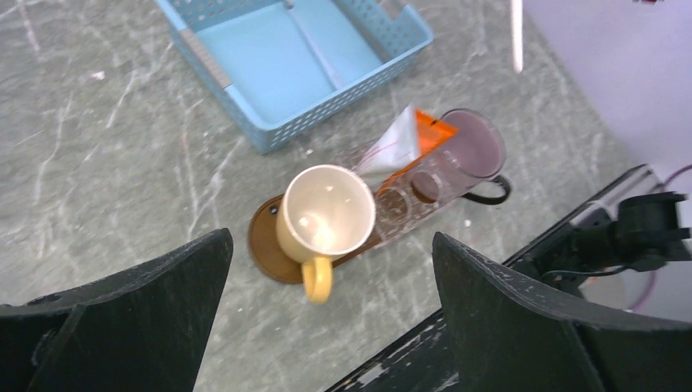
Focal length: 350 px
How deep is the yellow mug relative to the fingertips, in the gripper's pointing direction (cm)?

14.7 cm.

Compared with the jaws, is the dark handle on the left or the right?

Right.

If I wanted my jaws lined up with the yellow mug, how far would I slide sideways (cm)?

1.7 cm left.

